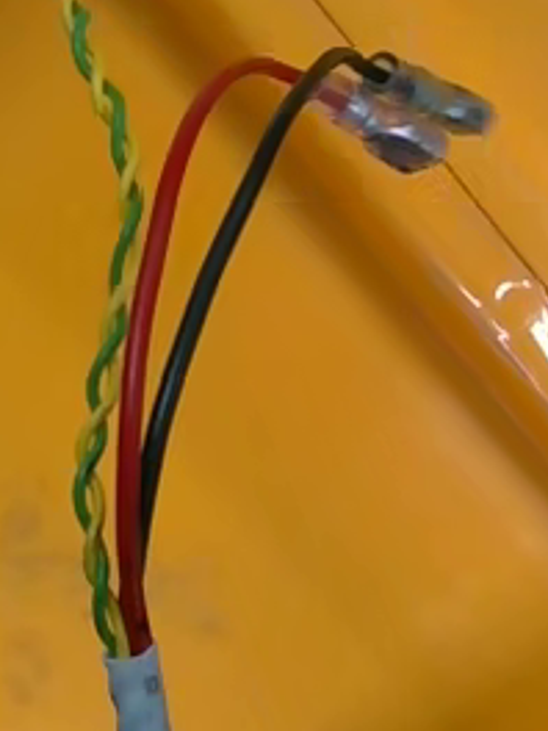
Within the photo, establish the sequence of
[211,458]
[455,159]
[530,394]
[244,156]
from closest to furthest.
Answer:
[455,159]
[530,394]
[244,156]
[211,458]

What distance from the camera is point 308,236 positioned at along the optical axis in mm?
302

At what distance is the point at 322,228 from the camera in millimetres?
302

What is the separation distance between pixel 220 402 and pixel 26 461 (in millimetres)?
58

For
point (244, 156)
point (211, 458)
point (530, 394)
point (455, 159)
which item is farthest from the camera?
point (211, 458)

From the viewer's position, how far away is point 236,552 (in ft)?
1.070

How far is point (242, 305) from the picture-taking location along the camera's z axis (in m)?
0.305

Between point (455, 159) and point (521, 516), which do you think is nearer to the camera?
point (455, 159)

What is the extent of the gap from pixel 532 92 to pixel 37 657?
8.51 inches

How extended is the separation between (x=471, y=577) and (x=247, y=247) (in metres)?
0.123

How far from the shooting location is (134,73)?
28.4 cm

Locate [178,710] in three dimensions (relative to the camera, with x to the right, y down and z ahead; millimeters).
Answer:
(-30, 108, 339)

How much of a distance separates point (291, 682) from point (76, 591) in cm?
7.4

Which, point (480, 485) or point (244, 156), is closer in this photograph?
point (244, 156)

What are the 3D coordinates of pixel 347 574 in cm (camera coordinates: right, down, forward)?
(2.2, 6.3, 33.3)

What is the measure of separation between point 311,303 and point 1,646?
140mm

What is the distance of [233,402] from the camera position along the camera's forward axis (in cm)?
31.3

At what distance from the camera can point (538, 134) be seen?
0.302m

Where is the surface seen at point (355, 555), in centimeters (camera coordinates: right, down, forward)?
(2.4, 5.7, 33.1)

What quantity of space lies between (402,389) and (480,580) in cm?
6.7

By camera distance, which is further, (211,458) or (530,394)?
(211,458)

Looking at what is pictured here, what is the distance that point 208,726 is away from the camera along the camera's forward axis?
34.2 centimetres

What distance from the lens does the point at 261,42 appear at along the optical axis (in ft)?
0.740
